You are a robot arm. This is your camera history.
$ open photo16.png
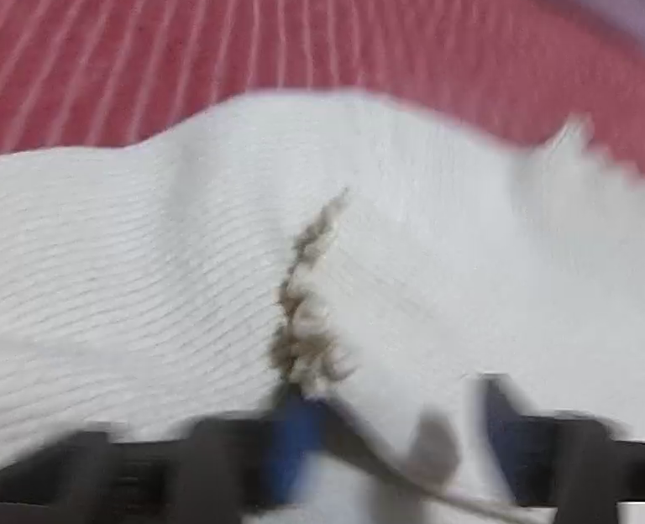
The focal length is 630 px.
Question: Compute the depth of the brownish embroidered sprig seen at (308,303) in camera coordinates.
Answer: 158 millimetres from the camera.

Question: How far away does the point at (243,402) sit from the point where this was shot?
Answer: Approximately 145 millimetres.

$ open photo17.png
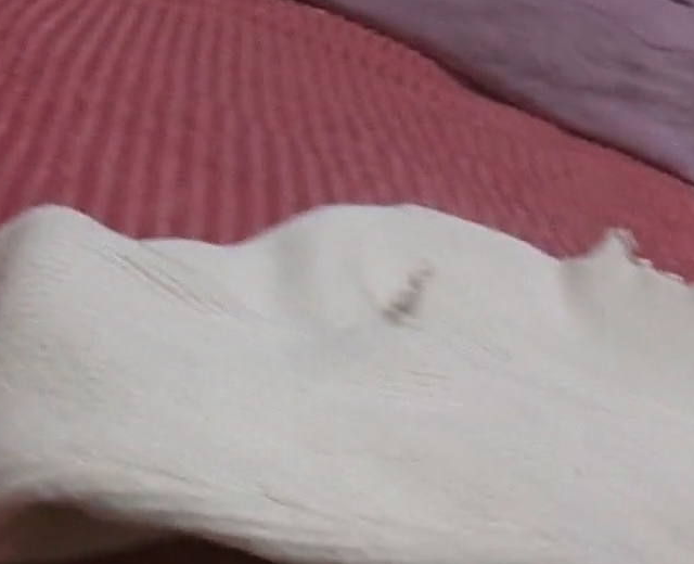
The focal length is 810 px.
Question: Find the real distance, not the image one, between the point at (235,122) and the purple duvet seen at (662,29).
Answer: Estimated: 428 millimetres.

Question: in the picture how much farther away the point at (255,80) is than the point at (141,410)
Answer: It's 285 millimetres farther away.

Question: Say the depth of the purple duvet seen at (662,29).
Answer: Around 635 millimetres.

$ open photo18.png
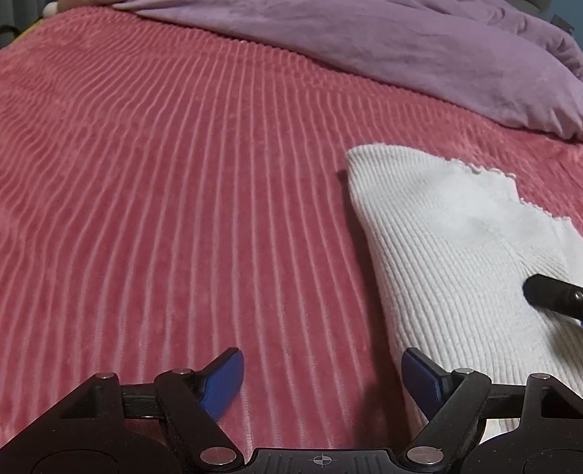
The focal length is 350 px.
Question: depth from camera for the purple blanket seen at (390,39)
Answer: It's about 461 millimetres away.

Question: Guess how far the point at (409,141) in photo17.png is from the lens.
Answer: Its depth is about 457 millimetres.

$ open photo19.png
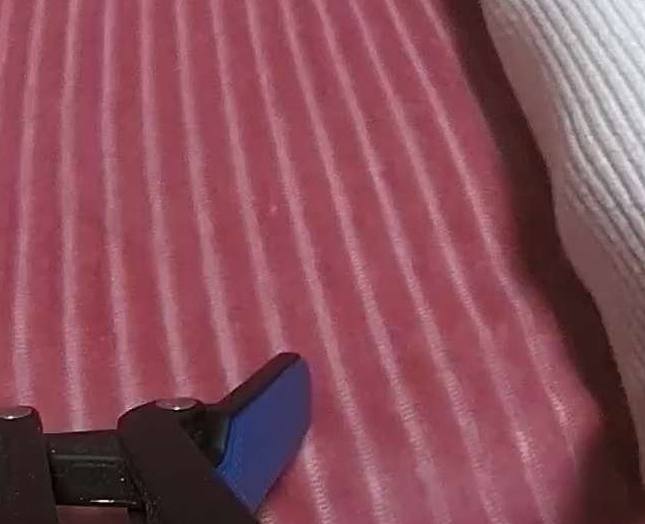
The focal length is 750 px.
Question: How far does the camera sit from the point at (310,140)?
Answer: Roughly 218 millimetres from the viewpoint.

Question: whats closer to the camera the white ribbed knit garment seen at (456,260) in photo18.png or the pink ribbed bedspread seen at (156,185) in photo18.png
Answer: The white ribbed knit garment, I think.

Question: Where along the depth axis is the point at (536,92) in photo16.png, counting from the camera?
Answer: 344 millimetres or so.

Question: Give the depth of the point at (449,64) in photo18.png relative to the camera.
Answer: Around 469 millimetres.

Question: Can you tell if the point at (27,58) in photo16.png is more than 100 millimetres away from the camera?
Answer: Yes.

